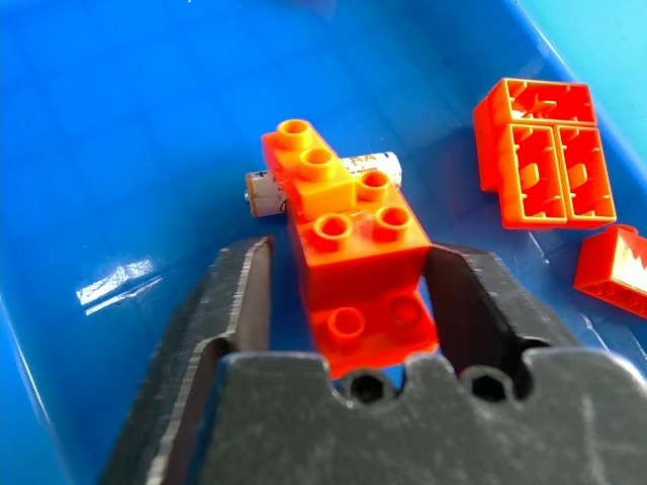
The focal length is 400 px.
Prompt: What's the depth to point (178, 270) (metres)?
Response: 0.126 m or so.

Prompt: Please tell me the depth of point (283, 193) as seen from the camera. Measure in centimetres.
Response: 12.7 cm or so.

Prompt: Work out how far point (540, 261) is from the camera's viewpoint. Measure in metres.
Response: 0.145 m or so.

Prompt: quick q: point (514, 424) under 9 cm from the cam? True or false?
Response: True

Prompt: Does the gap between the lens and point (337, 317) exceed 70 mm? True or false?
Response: True

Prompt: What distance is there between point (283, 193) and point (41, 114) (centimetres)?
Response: Just about 8.9 cm.

